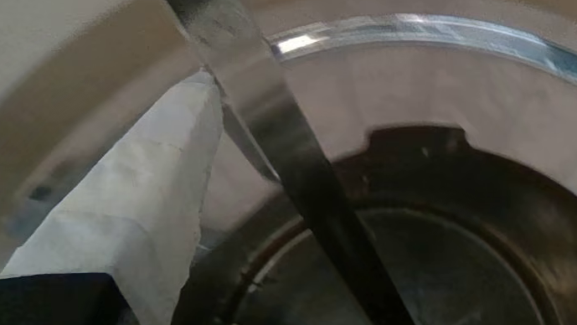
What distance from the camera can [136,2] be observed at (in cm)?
19.2

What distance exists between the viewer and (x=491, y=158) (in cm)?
15.8

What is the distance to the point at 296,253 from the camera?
0.158 meters

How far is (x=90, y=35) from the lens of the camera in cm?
18.9

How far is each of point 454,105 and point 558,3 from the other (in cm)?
5.6

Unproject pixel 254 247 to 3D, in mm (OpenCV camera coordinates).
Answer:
(-9, 24, 160)

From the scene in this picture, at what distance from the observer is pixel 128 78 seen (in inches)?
7.08

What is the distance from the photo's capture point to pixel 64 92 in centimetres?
18.2

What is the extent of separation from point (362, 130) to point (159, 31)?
7.6 cm

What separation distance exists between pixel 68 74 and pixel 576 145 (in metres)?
0.162

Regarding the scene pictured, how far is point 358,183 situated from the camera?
16.2 centimetres

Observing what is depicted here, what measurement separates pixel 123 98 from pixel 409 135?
0.089 meters

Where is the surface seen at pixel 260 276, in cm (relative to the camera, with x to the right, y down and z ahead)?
(-0.7, 3.2, 15.7)

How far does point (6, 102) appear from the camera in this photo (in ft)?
0.602

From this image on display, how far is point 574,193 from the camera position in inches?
5.98

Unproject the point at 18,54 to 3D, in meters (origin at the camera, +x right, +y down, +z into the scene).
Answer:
(-0.087, -0.036, 0.191)

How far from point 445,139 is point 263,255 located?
64mm

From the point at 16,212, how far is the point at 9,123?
3.0 centimetres
